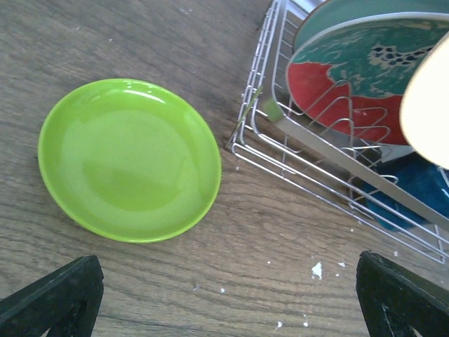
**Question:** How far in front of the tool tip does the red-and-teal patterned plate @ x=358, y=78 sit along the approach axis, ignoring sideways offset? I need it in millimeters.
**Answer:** Roughly 237 millimeters ahead of the tips.

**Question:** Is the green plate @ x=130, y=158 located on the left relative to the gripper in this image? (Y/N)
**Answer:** Y.

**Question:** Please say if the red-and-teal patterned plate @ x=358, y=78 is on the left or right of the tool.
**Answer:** From what I can see, right.

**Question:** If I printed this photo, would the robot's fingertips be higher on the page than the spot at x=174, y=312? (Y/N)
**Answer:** Y.

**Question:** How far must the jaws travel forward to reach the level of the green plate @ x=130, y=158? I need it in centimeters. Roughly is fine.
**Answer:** Something like 16 centimeters.

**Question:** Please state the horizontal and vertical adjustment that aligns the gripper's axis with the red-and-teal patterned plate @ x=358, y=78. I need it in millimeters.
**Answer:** Move 141 millimeters to the right and 38 millimeters up.

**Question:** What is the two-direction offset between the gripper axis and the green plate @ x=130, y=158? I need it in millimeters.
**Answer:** The in-plane displacement from the gripper axis to the green plate @ x=130, y=158 amounts to 88 millimeters to the left and 22 millimeters down.

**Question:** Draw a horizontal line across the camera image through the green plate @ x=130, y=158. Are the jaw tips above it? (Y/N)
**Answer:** N.

